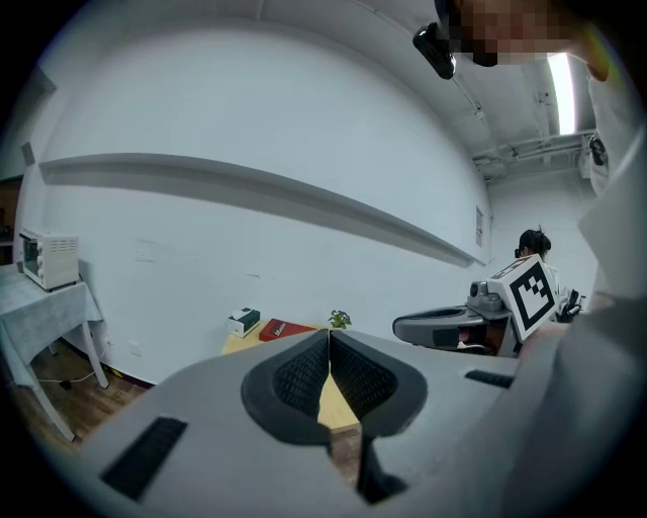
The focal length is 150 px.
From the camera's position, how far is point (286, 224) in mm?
796

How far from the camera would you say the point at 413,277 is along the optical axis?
1239 mm

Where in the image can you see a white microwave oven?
(49, 257)

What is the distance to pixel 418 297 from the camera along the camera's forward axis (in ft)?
4.234

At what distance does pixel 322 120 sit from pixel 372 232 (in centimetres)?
75.3

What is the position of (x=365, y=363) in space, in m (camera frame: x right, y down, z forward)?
(0.020, 0.053, 0.065)

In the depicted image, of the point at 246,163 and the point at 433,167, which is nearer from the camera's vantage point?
the point at 246,163

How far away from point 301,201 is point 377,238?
0.571 metres

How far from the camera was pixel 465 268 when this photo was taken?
1.744 m

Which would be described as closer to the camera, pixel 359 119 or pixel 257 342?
pixel 257 342

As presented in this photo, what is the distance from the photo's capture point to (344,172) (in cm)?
74.2

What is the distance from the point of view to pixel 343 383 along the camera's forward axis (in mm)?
81

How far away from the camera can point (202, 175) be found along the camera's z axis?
0.600 metres

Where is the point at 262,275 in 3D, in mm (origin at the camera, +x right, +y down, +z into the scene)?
(-336, 97, 769)

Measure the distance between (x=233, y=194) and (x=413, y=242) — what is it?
1348 millimetres

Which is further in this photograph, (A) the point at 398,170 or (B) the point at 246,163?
(A) the point at 398,170

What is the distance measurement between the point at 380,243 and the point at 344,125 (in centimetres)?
79.7

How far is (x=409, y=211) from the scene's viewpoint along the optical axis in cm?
95.1
